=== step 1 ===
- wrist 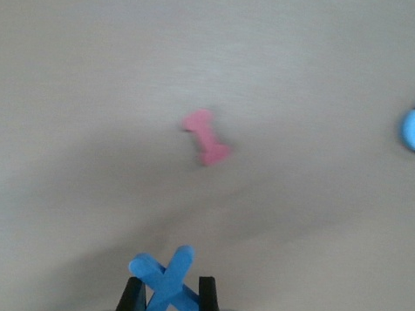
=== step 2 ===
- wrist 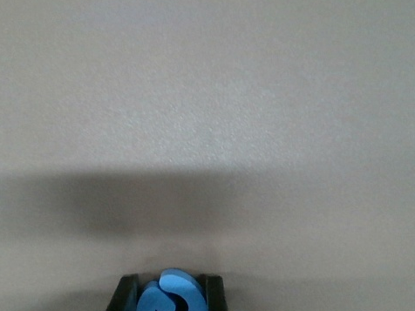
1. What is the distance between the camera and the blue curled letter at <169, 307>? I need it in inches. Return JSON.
{"value_in": 5.5}
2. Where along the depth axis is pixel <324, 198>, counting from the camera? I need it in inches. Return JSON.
{"value_in": 6.2}
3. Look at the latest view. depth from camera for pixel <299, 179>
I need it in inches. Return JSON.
{"value_in": 6.2}
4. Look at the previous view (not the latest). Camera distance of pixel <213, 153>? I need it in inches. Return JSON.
{"value_in": 7.7}
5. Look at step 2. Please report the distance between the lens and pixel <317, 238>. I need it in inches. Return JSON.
{"value_in": 6.2}
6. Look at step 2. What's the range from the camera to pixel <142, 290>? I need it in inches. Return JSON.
{"value_in": 5.9}
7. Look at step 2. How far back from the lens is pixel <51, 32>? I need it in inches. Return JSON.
{"value_in": 5.9}
